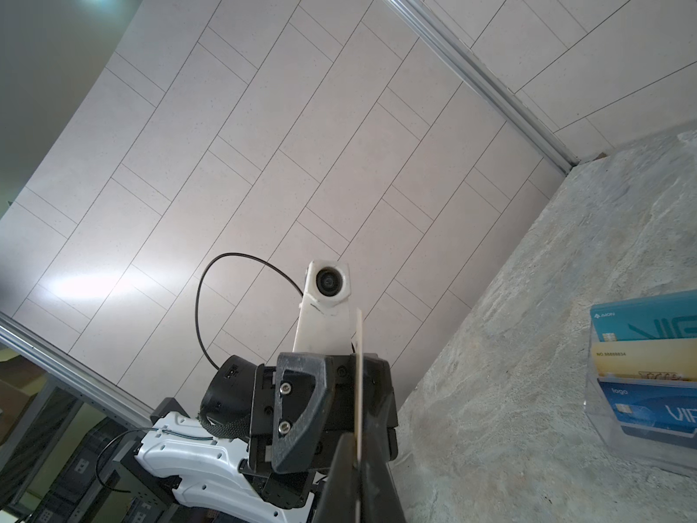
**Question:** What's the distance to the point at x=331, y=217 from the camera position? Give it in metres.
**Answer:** 0.694 metres

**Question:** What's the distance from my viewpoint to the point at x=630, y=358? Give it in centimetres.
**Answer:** 26.1 centimetres

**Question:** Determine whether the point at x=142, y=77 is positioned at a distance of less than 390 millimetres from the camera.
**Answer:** nope

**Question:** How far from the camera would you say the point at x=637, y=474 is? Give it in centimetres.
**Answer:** 24.7 centimetres

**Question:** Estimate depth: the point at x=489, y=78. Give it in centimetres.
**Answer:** 67.6 centimetres

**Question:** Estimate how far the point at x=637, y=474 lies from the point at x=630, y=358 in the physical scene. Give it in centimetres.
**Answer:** 9.5 centimetres

